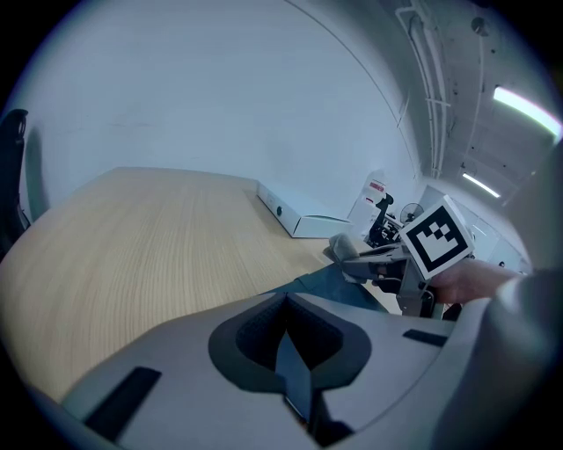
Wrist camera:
How far does the notebook @ (339, 284) lie from the point of view of this shot? I need it in millimeters. Tell me briefly. Answer: That's 203 millimetres.
How far is the spot at (190, 301) from me, looking through this camera? I need it in millimeters. Tell me briefly. Answer: Its depth is about 125 millimetres.
Check if the spot at (355, 214) is closer to camera than the spot at (202, 159). Answer: nope
Which is further off, the spot at (177, 301) or the spot at (287, 160)? Tell me briefly. Answer: The spot at (287, 160) lies farther out.
So how far away from us is the spot at (195, 294) in this picture? I need it in millimeters. Tell me briefly. Answer: Close to 134 millimetres.
Would you say the spot at (236, 288) lies more than 300 millimetres from where the camera is? Answer: nope
